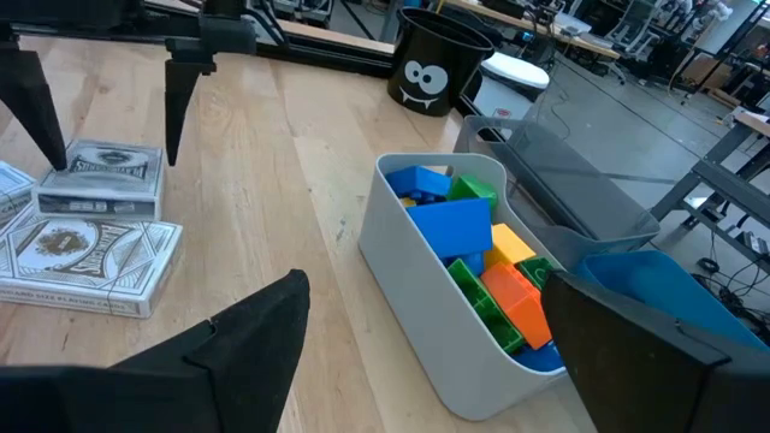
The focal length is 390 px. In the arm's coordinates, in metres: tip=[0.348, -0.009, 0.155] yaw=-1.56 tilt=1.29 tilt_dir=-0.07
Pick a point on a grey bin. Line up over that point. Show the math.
Grey bin: at (445, 319)
Spot straight below the gripper: below the image
Error right in the image ≈ 0.055 m
Error up in the image ≈ 0.077 m
Image right, in the arm's axes = (cos(yaw), sin(yaw)) = (cos(-1.56), sin(-1.56)) = (0.011, -1.000)
Image up, in the arm's axes = (-sin(yaw), cos(yaw)) = (1.000, 0.011)
Move = error right × image right + error up × image up = 0.055 × (0.011, -1.000) + 0.077 × (1.000, 0.011) = (0.078, -0.054) m
Target = tip + move = (0.348, -0.009) + (0.078, -0.054) = (0.426, -0.063) m
Length of the move = √(0.078² + (-0.054)²) = 0.095 m
Lined up before moving (within 0.02 m)? 0.095 ≥ 0.02, so no
